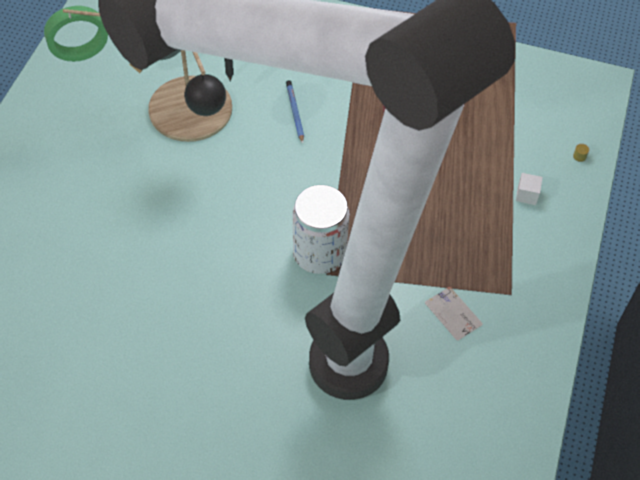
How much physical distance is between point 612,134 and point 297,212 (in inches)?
25.57

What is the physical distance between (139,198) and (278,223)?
246 millimetres

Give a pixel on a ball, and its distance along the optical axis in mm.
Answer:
[205,95], 1622 mm

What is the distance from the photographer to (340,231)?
1601 millimetres

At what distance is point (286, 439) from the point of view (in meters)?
1.527

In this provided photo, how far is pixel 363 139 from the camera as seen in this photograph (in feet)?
6.067

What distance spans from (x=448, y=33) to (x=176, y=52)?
0.496 m

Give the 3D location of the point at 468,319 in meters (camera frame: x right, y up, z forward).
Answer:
(0.239, -0.128, 1.645)

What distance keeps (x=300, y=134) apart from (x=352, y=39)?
87.6 cm

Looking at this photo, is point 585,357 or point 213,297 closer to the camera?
point 213,297

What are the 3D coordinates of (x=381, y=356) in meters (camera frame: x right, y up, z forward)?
(0.094, -0.179, 1.568)

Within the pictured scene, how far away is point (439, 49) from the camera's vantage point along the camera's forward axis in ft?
2.932

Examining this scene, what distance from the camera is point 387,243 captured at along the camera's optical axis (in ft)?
3.917

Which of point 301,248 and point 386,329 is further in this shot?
point 301,248

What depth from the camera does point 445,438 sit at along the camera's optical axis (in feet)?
5.027

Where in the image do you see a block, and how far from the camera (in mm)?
(528, 189), 1749 mm

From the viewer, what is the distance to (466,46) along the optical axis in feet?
2.963

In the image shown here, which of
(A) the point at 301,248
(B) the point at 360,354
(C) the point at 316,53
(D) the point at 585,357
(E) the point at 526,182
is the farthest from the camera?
(D) the point at 585,357

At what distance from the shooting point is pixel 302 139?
1.836 m
